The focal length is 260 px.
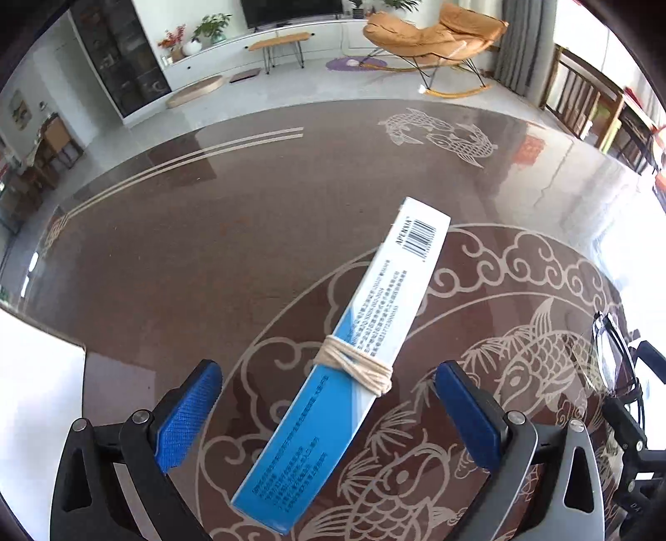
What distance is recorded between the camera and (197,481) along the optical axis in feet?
0.326

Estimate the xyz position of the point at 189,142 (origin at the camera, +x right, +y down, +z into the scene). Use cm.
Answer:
(-16.0, -17.0, 23.1)

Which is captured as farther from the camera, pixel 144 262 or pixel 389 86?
pixel 389 86

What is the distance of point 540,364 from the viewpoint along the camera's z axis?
0.346 feet

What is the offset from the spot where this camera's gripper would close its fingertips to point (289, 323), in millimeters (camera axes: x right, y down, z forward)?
(-19, -17, 2)

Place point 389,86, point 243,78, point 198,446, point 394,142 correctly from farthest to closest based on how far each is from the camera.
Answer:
point 243,78 > point 389,86 > point 394,142 > point 198,446

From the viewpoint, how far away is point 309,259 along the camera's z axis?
147 millimetres

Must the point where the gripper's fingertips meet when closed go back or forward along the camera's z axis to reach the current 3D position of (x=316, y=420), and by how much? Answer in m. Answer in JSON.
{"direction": "back", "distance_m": 0.050}

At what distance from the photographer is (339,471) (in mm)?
100

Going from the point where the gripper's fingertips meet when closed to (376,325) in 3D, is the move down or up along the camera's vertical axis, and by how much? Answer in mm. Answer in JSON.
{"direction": "up", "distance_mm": 22}

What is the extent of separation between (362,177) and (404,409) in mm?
151

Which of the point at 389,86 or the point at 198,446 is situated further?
the point at 389,86

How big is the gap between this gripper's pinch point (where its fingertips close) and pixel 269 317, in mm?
37

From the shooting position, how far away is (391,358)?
0.279 feet

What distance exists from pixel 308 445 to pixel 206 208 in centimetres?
17.6

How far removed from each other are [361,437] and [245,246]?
129 mm

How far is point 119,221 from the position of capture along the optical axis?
193 mm

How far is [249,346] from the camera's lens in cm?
13.0

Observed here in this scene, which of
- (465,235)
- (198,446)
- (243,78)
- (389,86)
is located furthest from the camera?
(243,78)

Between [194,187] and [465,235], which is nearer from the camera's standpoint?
[465,235]

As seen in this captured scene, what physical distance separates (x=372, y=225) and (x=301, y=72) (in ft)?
6.883

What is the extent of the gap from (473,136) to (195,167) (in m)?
0.273

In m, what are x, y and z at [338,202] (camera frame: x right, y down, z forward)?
(0.007, -0.057, 0.163)

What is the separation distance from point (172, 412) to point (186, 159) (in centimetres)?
24.9

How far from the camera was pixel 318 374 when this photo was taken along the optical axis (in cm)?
8.7

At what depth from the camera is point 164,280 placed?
0.504 feet

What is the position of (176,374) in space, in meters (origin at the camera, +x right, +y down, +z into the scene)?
(-0.089, 0.050, 0.126)
